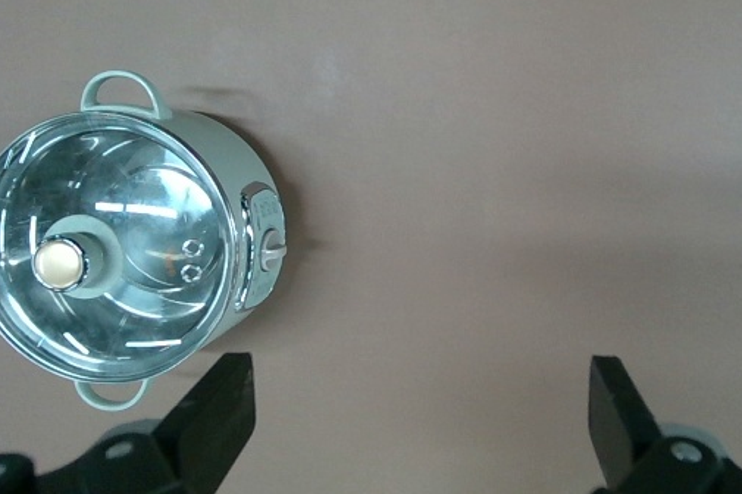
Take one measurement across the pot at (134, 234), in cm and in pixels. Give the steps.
True span ≈ 23.6 cm
Opposite edges: (34, 127), (208, 342)
Span in the image = √((208 − 34)² + (342 − 127)²) = 277 px
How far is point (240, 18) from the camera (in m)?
0.611
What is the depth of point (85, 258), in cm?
44.2
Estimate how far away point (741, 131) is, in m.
0.602
